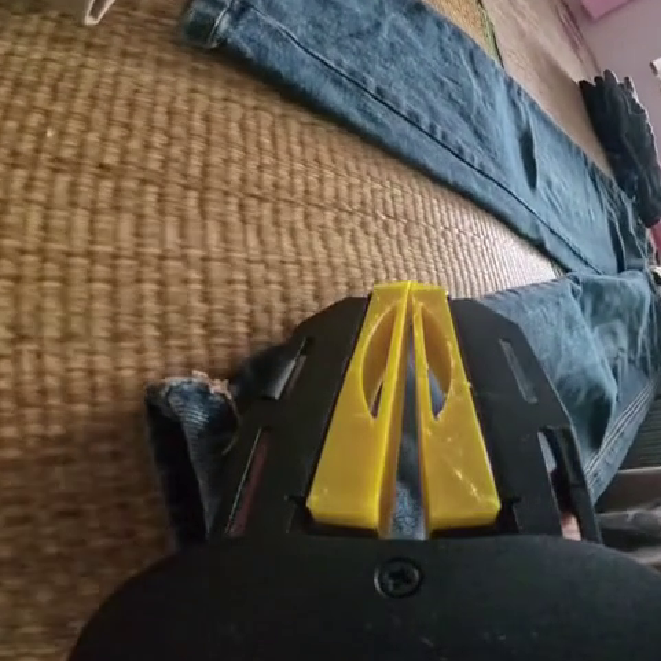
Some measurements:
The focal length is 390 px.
Operator: What's the camera's distance to the spot at pixel (102, 135)? Report lengths in cm. No need to be exact.
Robot: roughly 14cm
Operator: Estimate the camera's range to the spot at pixel (147, 463). Report lengths in cm. No need to be exact.
Robot: roughly 14cm
Operator: Range to the spot at pixel (259, 248)? Report lengths in cm. No need to be exact.
Robot: roughly 18cm
Operator: Tell me how far into the scene the spot at pixel (434, 220) sits, measured from the camera. Report lengths in cm. No need to be exact.
Robot: roughly 27cm
Operator: Is the spot at pixel (421, 561) nearer than 2.4cm to the camera or not? Reply YES or NO.
Robot: NO
